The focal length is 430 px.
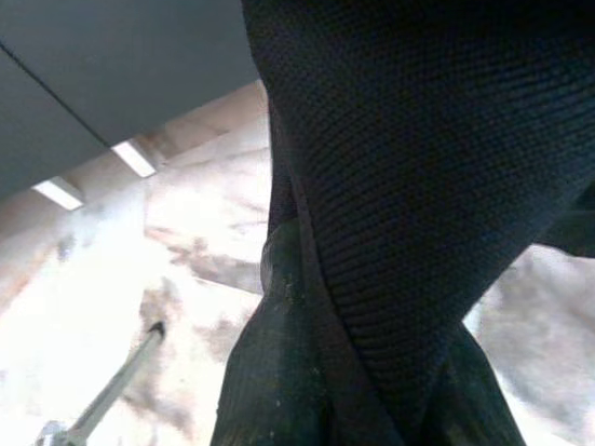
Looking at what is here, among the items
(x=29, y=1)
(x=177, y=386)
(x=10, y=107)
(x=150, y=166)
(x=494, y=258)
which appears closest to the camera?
(x=494, y=258)

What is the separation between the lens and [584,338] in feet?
2.174

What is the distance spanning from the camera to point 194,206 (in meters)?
0.932

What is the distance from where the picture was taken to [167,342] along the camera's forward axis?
2.696 feet

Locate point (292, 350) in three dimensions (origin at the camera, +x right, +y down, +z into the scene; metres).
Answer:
(-0.001, 0.018, 0.060)

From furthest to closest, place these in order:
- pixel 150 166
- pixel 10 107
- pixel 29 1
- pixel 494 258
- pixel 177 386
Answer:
pixel 150 166 → pixel 177 386 → pixel 10 107 → pixel 29 1 → pixel 494 258

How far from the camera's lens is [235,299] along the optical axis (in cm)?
82.7

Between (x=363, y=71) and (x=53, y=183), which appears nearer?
(x=363, y=71)

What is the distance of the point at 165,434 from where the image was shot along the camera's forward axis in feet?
2.478

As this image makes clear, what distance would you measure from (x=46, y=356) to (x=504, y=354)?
2.790 feet

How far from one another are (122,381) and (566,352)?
69.2cm

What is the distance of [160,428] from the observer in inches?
29.99

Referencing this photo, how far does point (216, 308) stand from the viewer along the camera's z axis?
828 millimetres

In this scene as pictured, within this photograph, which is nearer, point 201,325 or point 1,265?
point 201,325

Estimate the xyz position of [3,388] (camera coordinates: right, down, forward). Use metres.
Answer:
(-0.575, 0.324, 0.859)

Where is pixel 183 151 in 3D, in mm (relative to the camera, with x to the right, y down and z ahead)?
(-259, -162, 1000)

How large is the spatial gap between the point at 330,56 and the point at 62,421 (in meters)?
0.947

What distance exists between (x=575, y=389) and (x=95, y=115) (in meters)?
0.855

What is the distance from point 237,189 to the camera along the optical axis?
0.927 meters

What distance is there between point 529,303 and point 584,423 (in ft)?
0.611

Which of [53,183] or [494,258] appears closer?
[494,258]

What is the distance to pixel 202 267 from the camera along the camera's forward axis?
0.870 m

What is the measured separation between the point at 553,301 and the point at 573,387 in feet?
0.433
